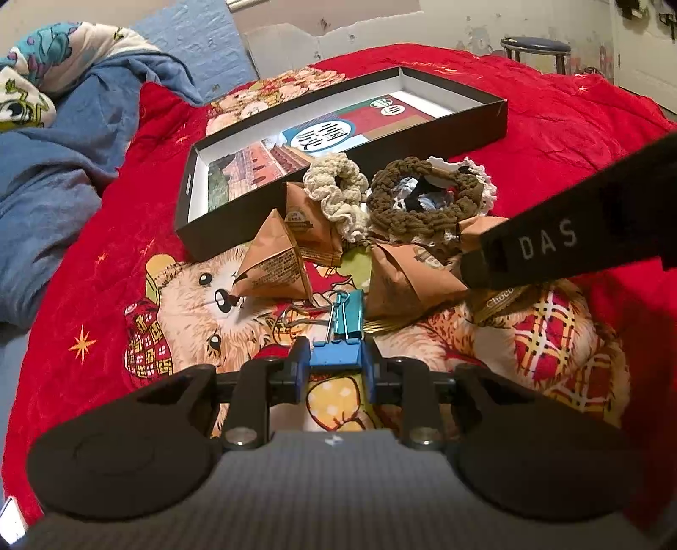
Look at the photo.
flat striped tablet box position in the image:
Flat striped tablet box not found.
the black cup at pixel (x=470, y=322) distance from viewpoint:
Not found.
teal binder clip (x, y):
(x=349, y=314)
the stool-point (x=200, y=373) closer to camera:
Point (x=200, y=373).
